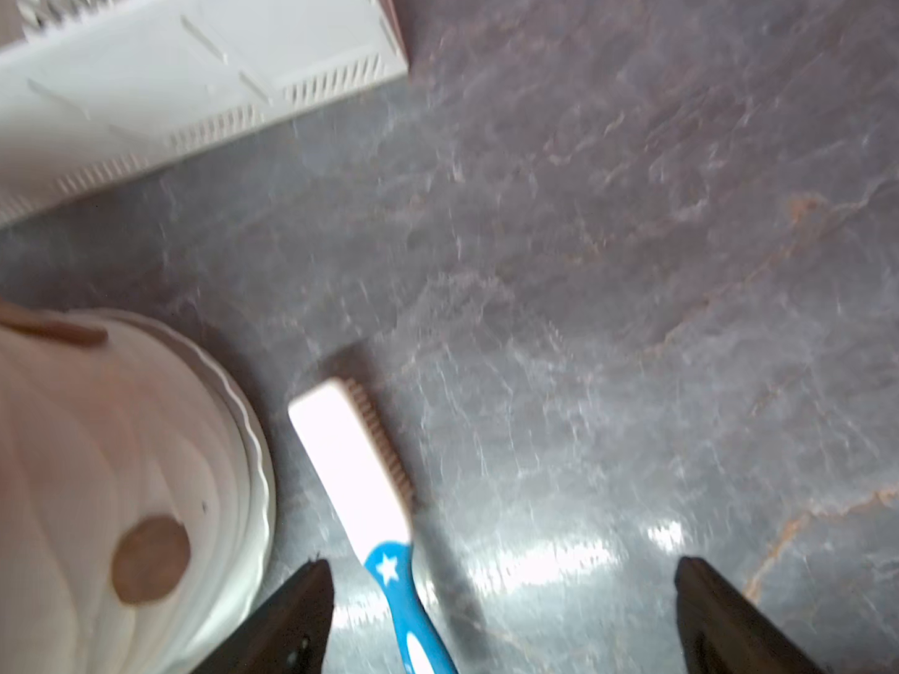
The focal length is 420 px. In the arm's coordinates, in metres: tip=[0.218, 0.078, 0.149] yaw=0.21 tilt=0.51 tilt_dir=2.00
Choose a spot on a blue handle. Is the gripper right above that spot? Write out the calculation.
Blue handle: at (413, 618)
Spot straight below the gripper: (530, 456)
Gap right in the picture: about -0.056 m
Gap up in the picture: about -0.069 m
Picture right, in the arm's axes = (cos(yaw), sin(yaw)) = (cos(0.21), sin(0.21)) = (0.978, 0.208)
Picture up, in the arm's axes = (-sin(yaw), cos(yaw)) = (-0.208, 0.978)
Move = gap right * picture right + gap up * picture up = -0.056 * (0.978, 0.208) + (-0.069) * (-0.208, 0.978) = (-0.040, -0.079) m
New position = tip + move = (0.218, 0.078) + (-0.040, -0.079) = (0.178, -0.001) m
Length of the move = sqrt((-0.040)^2 + (-0.079)^2) = 0.089 m
Lined up (within 0.02 m)? 0.089 >= 0.02, so no
